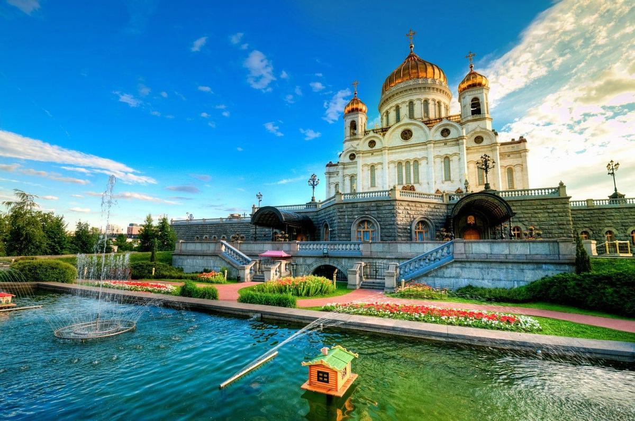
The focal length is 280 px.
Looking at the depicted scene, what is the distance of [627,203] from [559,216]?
768cm

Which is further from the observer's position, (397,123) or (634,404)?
(397,123)

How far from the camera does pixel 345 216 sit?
2781 centimetres

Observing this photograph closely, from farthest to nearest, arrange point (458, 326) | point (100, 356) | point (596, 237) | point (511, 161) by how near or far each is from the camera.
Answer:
point (511, 161) → point (596, 237) → point (458, 326) → point (100, 356)

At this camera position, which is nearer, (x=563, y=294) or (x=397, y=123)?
(x=563, y=294)

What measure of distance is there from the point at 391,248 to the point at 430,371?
12833mm

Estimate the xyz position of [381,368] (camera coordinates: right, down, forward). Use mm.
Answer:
(1585, 3940, 6938)

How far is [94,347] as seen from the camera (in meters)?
8.28

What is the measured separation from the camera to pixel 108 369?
687cm

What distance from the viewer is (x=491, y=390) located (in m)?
5.96

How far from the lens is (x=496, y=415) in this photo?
16.9 ft

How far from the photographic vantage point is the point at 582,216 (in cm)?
2712

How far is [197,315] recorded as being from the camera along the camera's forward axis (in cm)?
1177

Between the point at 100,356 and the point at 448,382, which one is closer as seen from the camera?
the point at 448,382

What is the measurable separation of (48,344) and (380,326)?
33.8ft

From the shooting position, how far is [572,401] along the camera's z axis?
5559 mm

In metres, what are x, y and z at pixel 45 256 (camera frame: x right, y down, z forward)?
(-28.07, 4.78, 28.83)

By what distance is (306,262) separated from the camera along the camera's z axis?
21297mm

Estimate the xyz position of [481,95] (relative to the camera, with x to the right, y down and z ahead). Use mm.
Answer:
(21567, -15086, 36750)

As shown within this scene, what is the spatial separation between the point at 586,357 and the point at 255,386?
854 centimetres

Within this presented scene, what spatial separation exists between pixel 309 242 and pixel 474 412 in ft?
55.9

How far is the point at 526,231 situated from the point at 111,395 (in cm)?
2997

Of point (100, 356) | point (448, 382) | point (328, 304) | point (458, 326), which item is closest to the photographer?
point (448, 382)
